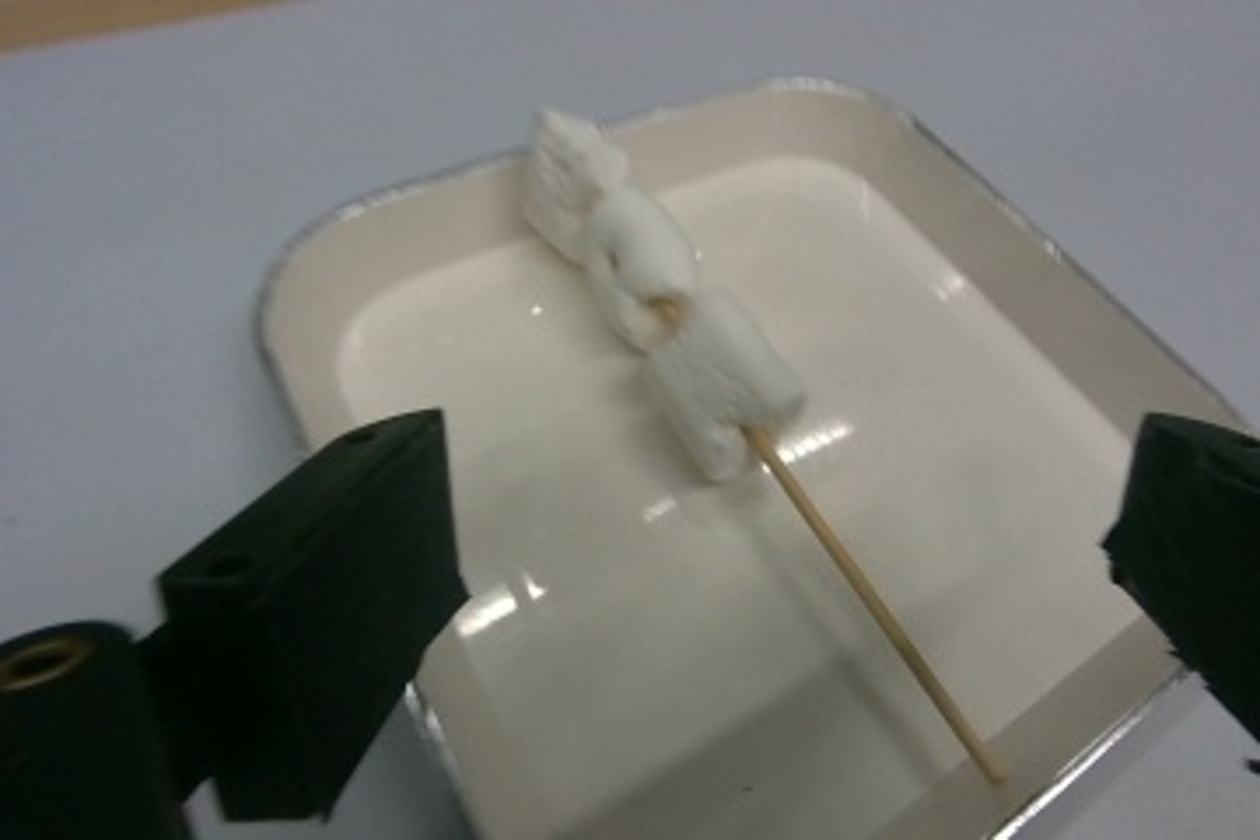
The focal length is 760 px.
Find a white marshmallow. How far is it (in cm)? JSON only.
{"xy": [726, 386], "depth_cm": 13.2}
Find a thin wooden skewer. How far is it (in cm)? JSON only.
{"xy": [670, 306], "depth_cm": 14.3}
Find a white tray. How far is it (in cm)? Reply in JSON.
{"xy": [666, 684], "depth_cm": 12.4}
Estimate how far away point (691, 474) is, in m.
0.145
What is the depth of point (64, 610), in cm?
12.1
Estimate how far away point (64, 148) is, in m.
0.174
